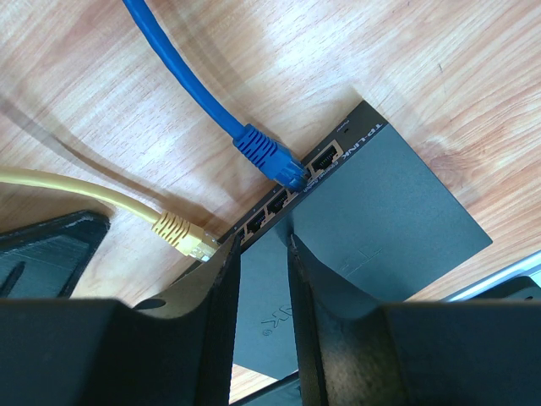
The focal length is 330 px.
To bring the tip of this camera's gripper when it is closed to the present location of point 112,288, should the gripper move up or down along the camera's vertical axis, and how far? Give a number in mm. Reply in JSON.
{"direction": "down", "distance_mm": 30}

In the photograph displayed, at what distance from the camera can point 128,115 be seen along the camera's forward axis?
13.2cm

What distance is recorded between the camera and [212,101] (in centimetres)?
11.9

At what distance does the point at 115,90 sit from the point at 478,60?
0.149 metres

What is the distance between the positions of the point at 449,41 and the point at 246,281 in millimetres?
136

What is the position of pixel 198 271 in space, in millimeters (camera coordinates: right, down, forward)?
(-21, 22, 102)

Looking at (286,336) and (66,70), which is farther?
(286,336)

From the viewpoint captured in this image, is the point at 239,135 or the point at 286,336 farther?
the point at 286,336

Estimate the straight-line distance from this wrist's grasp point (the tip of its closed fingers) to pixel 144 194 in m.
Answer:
0.061

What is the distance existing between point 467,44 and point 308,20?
6.8 cm

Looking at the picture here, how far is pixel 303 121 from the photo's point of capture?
0.468 feet

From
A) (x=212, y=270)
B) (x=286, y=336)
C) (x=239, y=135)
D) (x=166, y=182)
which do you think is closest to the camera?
(x=212, y=270)

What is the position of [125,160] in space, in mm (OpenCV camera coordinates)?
(-62, -18, 143)

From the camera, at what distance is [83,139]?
0.135m

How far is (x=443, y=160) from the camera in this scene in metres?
0.164

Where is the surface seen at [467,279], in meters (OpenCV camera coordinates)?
(0.139, 0.054, 0.224)

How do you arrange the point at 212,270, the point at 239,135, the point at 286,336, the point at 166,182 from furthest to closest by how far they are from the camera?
the point at 286,336, the point at 166,182, the point at 239,135, the point at 212,270

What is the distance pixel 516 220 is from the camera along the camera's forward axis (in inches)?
7.69

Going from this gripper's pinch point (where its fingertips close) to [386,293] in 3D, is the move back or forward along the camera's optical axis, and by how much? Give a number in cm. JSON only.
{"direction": "forward", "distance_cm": 3.0}

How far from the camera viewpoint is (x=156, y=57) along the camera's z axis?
121 millimetres

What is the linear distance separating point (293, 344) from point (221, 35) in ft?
0.562

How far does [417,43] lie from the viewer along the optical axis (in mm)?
129

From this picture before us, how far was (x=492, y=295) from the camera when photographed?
0.228 metres

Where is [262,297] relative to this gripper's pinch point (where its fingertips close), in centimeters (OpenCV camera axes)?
(-0.1, 2.9, 2.0)

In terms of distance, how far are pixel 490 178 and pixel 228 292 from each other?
6.17 inches

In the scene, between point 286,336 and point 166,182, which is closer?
point 166,182

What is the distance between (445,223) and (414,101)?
5.8 centimetres
